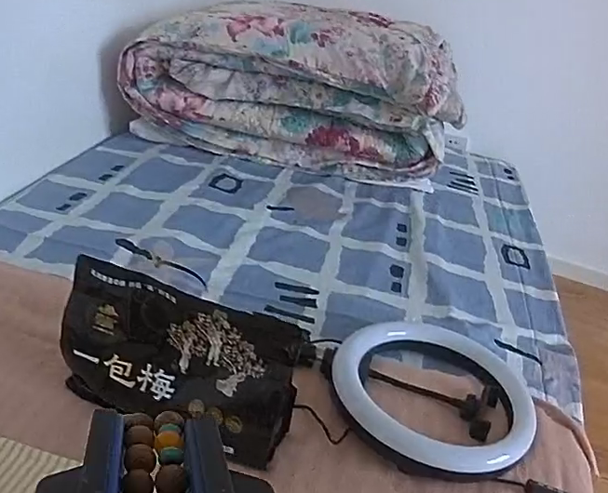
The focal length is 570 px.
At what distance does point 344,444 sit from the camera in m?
0.562

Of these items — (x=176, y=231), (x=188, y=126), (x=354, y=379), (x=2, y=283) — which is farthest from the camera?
(x=188, y=126)

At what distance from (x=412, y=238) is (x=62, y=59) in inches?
29.90

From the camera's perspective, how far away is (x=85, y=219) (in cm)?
90.8

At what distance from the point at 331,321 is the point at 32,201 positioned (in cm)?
58.4

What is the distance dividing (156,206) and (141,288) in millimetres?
503

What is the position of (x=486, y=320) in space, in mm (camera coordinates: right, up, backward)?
(283, -106, -843)

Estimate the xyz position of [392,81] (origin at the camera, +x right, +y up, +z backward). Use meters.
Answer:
(0.185, 0.319, -1.093)

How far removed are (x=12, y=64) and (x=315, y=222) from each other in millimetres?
609

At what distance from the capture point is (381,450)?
0.540 metres

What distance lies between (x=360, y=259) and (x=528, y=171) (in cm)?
91.9

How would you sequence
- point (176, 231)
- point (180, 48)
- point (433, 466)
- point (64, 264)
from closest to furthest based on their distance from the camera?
point (433, 466)
point (64, 264)
point (176, 231)
point (180, 48)

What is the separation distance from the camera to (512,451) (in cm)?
55.1

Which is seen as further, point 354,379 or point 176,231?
point 176,231

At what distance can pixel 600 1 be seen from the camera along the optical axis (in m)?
1.346

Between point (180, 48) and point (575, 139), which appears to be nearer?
point (180, 48)

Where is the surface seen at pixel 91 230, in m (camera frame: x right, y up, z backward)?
(-0.339, 0.028, -0.879)

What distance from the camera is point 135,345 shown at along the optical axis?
1.700 ft

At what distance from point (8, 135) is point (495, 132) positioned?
4.195ft

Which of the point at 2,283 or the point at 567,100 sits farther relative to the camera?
the point at 567,100

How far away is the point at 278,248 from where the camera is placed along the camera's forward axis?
92.2cm

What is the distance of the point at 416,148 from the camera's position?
1191mm

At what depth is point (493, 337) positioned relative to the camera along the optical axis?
2.636 feet
